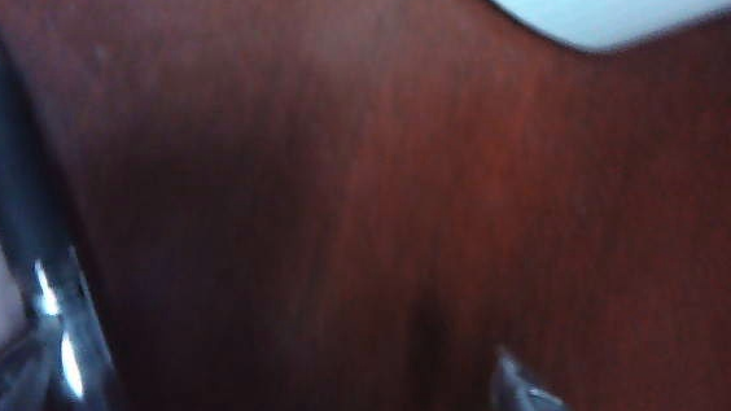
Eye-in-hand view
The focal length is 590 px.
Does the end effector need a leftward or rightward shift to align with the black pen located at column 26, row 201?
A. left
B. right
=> A. left
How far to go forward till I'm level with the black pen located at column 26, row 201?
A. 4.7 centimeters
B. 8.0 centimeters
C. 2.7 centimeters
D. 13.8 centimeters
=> C. 2.7 centimeters
